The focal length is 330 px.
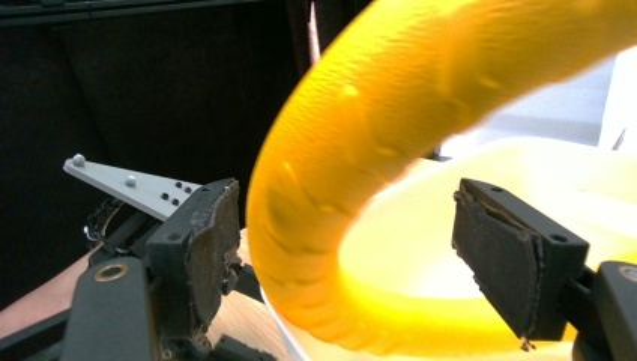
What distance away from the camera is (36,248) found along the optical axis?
0.945 meters

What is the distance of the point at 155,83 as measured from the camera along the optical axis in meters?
1.038

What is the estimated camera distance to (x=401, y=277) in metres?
0.254

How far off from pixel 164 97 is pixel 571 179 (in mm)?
1105

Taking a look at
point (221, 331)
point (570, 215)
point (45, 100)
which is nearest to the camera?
point (570, 215)

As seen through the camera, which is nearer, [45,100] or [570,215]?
[570,215]

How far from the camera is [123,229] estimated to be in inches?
7.75

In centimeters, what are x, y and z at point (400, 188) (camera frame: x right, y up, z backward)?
(6.0, -0.5, -23.7)

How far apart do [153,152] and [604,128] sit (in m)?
1.788

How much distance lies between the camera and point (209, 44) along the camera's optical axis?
1095 millimetres

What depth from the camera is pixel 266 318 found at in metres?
0.341

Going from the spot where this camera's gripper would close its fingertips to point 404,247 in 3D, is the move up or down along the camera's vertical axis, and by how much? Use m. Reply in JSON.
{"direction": "down", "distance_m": 0.042}

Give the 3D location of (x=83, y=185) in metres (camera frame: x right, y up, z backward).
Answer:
(-0.717, -0.013, -0.993)

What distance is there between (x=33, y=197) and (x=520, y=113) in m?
1.922

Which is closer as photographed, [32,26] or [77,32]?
[32,26]

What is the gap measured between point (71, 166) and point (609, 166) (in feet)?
1.191

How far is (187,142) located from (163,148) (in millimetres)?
82

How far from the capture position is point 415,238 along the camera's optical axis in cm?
25.3

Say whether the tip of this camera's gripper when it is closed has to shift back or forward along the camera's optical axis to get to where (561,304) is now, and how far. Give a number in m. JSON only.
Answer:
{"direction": "back", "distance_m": 0.039}

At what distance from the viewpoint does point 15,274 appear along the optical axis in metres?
0.924

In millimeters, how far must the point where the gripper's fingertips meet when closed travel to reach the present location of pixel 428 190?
158

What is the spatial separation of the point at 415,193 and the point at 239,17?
1.126m

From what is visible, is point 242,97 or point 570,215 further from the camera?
point 242,97

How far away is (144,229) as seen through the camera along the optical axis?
0.648 feet

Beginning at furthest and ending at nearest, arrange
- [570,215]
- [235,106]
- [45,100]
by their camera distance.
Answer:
[235,106] > [45,100] > [570,215]

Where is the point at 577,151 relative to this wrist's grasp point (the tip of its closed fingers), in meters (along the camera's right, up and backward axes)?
(0.194, 0.032, -0.139)

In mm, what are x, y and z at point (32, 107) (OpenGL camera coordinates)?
(-763, 198, -866)
